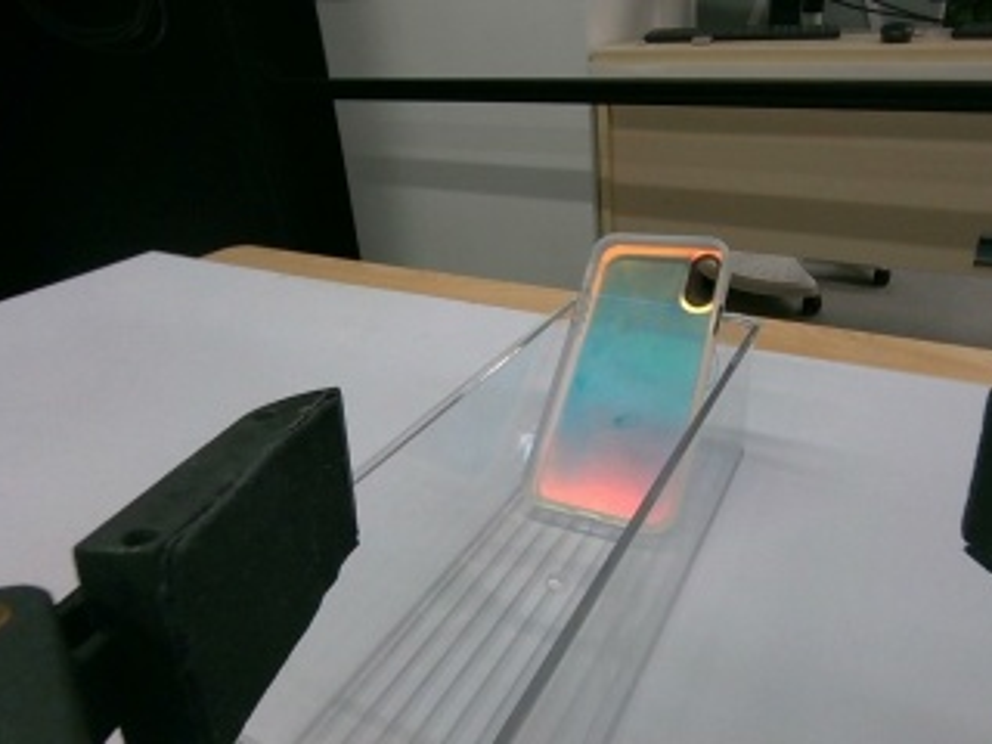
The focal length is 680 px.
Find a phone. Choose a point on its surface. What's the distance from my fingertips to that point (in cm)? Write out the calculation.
Where the fingertips would meet: at (650, 410), depth ~ 11.2 cm
Phone: at (637, 358), depth ~ 32.8 cm
Ahead = object depth - fingertip depth = 32.8 - 11.2 = 21.6 cm
Right of the fingertips ~ 1.1 cm
Down from the fingertips ~ -1.3 cm
Distance = sqrt(ahead**2 + right**2 + down**2) = sqrt(21.6**2 + 1.1**2 + (-1.3)**2) = 21.7 cm
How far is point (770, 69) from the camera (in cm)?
128.9
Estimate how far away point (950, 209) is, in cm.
128.7
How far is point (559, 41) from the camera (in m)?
1.42
